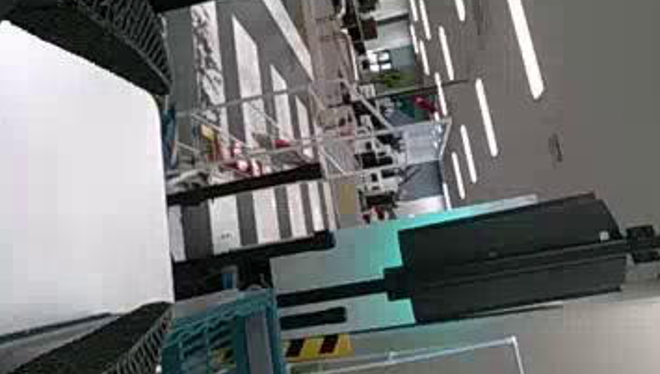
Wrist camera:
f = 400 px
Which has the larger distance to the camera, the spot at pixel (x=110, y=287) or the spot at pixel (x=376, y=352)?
the spot at pixel (x=376, y=352)

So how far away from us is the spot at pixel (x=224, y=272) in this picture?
roughly 2.39 m

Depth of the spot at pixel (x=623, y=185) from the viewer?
roughly 2.86 m

